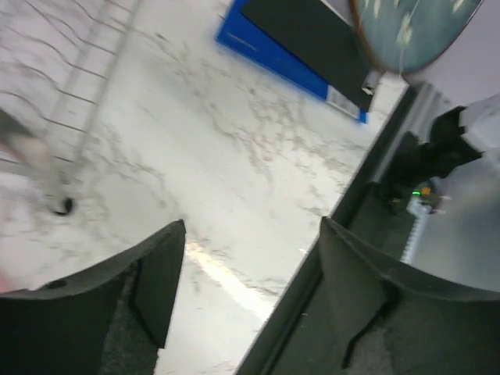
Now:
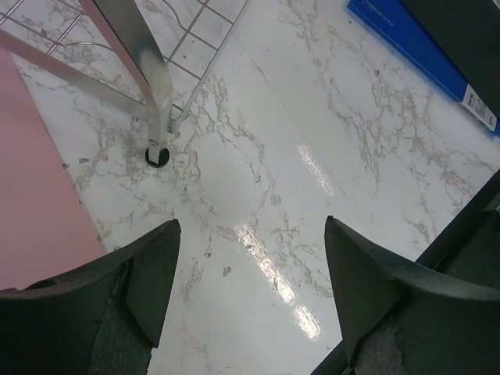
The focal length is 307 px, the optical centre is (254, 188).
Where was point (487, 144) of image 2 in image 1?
[355, 130]
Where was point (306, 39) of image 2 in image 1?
[183, 75]
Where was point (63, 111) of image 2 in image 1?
out of view
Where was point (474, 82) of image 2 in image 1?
[334, 82]
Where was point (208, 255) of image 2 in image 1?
hidden
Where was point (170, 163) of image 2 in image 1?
[76, 209]
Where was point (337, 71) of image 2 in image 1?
[216, 96]
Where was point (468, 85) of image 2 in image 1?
[329, 86]
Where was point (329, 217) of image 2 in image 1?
on the gripper
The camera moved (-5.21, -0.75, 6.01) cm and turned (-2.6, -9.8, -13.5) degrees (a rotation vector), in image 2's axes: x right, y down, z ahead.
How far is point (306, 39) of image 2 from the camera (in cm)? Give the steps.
Same point in image 1: (183, 75)
Lens distortion: small
Without the rotation = (183, 75) rotated by (2.6, 9.8, 13.5) degrees = (265, 54)
Parallax in x = 265 - 306 = -41 px
Pixels from centre = 265 - 254 = 11 px
Depth = (focal length · move right - pixels from centre · move ahead) / parallax = (307 · (-5.21) - 11 · 6.01) / (-41) = (-1599.47 - 66.11) / (-41) = -1665.58 / (-41) = 40.6 cm
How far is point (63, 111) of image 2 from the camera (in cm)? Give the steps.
Same point in image 1: out of view, so can't triangulate
Depth ≈ 28.9 cm
